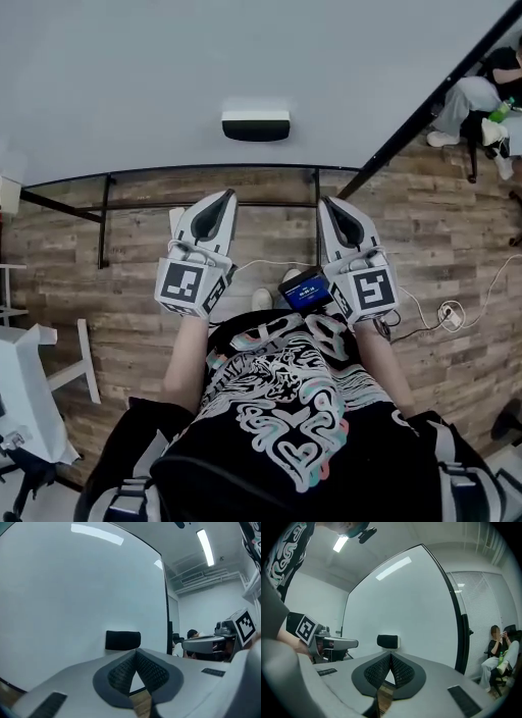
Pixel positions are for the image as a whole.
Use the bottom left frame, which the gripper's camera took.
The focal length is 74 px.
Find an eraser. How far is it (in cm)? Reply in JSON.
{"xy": [123, 639], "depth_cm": 20.1}
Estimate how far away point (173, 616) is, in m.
2.576
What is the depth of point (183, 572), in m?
2.400
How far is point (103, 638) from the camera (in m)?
0.196
